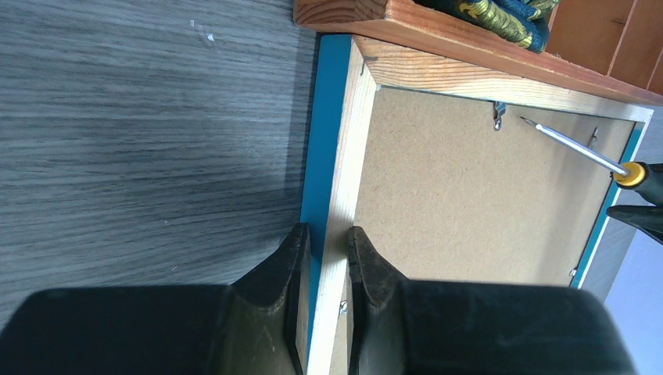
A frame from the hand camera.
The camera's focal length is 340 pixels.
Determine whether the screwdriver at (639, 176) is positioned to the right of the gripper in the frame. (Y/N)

Y

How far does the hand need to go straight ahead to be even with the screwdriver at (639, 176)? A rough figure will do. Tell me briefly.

The approach-axis offset between the TCP and the screwdriver at (639, 176) is 85 mm.

